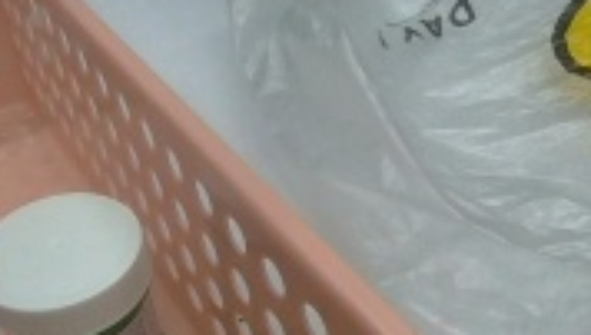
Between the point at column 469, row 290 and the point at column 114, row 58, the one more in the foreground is the point at column 114, row 58.
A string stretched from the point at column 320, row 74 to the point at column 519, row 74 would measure 87 mm.
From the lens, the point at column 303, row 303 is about 137 mm away.
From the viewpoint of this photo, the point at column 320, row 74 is 328 mm away.
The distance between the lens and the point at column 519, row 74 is 320 mm.
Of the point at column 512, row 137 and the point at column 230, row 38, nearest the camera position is the point at column 512, row 137.
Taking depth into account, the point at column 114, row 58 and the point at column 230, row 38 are 170 mm apart.
